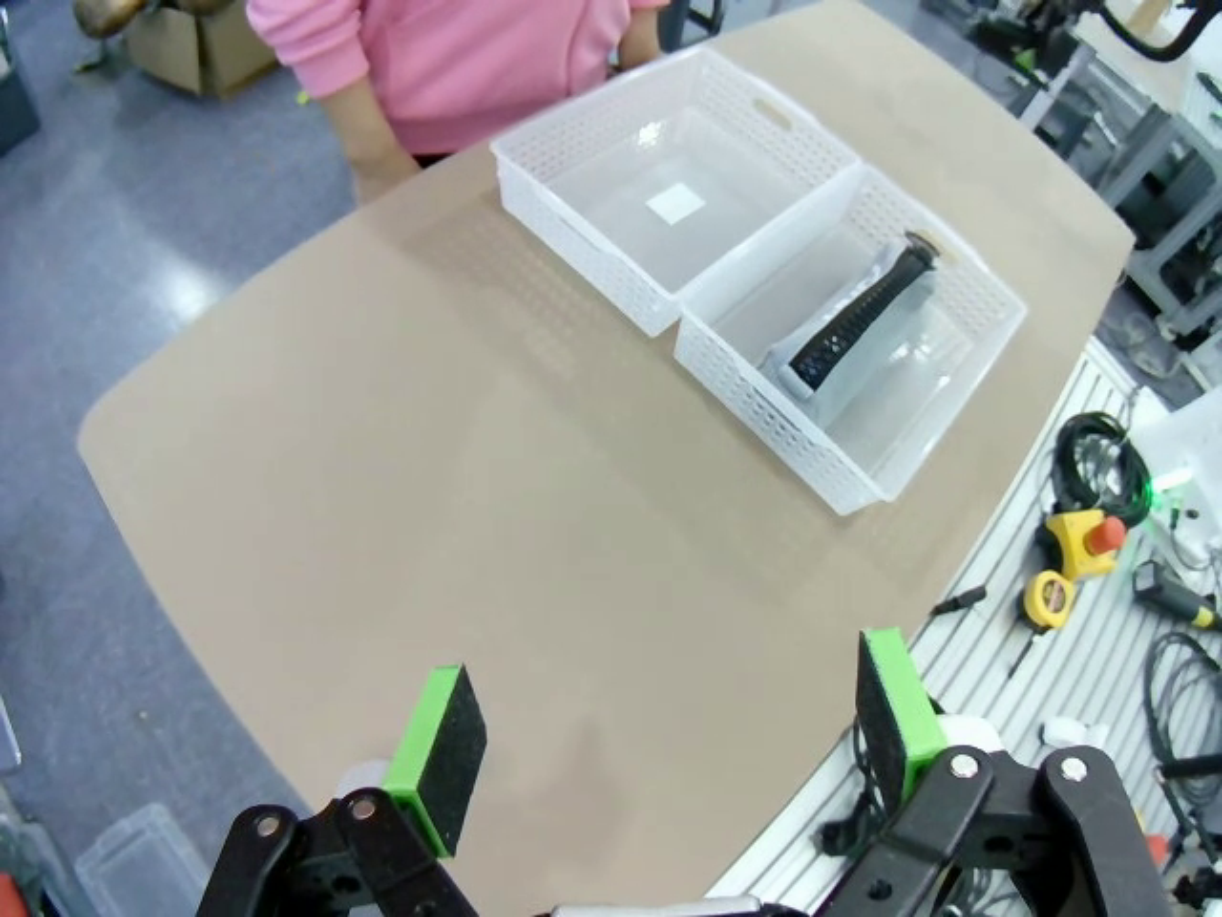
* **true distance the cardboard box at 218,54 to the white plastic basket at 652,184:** 188cm.
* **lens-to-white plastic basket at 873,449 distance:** 57cm.
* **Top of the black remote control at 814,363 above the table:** 10cm.
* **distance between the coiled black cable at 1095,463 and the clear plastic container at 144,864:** 182cm.
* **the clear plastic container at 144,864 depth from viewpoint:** 102cm.
